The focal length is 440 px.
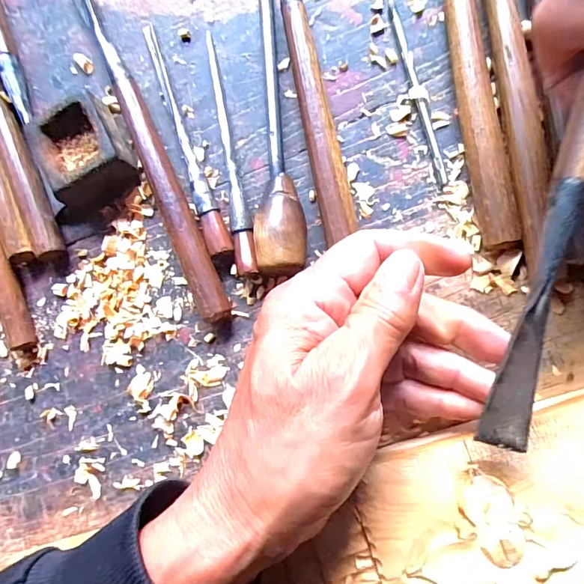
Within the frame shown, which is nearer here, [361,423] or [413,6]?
[361,423]

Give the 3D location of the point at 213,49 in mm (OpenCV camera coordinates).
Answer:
(-47, -144, 260)

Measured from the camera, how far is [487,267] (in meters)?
0.228

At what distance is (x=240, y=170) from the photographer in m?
0.256

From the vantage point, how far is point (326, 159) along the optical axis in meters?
0.230

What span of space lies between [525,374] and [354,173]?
136 mm

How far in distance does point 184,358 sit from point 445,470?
150 mm

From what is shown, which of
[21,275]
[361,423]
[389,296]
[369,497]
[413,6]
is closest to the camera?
[361,423]

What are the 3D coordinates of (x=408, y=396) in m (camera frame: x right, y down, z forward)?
(0.056, 0.050, 0.209)

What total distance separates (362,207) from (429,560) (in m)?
0.176

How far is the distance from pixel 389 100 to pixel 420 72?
22mm

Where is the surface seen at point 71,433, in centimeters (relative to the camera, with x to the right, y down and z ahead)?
(-13.3, 8.5, 26.3)

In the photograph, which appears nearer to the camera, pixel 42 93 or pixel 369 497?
pixel 369 497

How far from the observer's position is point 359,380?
0.151 meters

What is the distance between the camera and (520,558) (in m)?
0.195

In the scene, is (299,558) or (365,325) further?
(299,558)

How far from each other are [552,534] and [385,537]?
2.84 inches

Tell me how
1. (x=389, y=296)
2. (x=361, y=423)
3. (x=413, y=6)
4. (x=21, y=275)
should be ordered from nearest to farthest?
(x=361, y=423)
(x=389, y=296)
(x=413, y=6)
(x=21, y=275)

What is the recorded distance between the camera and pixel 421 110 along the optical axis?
23.7 cm

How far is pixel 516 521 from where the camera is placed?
195 mm

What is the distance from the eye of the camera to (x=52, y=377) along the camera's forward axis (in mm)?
269

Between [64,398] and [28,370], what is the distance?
0.030m

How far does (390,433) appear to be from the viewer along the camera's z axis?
0.232m
